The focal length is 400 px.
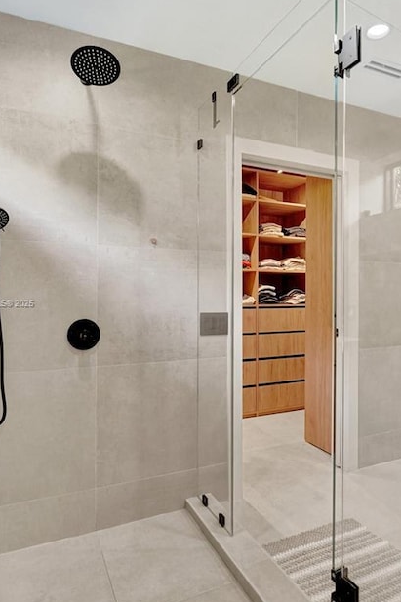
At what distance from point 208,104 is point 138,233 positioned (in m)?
0.80

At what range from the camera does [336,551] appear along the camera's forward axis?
1259 mm

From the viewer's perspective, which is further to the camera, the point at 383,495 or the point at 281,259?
the point at 281,259

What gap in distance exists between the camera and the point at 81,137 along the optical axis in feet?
6.40

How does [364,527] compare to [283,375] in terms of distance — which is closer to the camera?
[364,527]

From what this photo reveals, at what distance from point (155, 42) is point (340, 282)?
1566 millimetres

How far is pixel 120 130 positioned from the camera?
6.62 ft

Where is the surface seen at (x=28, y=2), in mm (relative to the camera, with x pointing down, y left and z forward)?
(-1293, 739, 1769)

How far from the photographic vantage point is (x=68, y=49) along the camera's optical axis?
1940 mm

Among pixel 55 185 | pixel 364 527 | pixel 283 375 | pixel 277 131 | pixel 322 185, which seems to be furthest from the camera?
pixel 283 375

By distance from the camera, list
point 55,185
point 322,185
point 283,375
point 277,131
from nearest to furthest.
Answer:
1. point 55,185
2. point 277,131
3. point 322,185
4. point 283,375

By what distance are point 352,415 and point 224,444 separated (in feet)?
2.54

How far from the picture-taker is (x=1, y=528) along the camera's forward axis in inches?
71.9

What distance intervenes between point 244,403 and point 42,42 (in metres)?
3.12

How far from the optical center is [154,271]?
210 centimetres

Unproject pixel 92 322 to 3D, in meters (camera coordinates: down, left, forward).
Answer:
(0.11, 0.52, 1.97)

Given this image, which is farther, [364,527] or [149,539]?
[149,539]

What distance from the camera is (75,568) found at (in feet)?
5.69

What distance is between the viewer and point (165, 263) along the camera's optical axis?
6.95 ft

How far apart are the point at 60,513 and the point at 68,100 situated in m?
1.98

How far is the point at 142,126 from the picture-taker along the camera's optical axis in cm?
206

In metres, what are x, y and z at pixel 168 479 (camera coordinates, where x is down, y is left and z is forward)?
(0.96, 0.17, 2.13)

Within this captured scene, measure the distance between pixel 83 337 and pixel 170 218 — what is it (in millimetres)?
758
